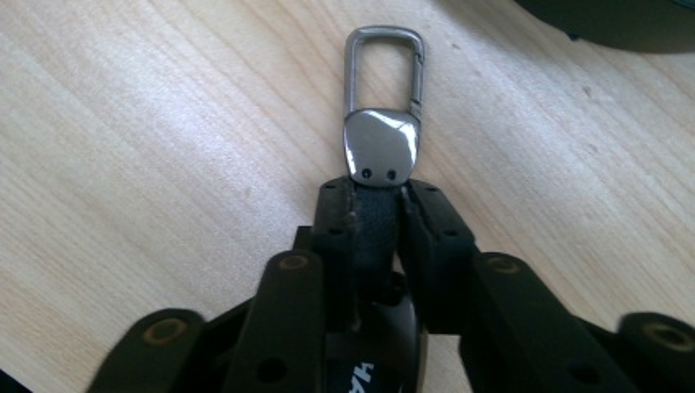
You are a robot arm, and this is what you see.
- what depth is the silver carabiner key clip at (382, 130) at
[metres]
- 0.082m
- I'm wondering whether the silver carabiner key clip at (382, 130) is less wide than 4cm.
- yes
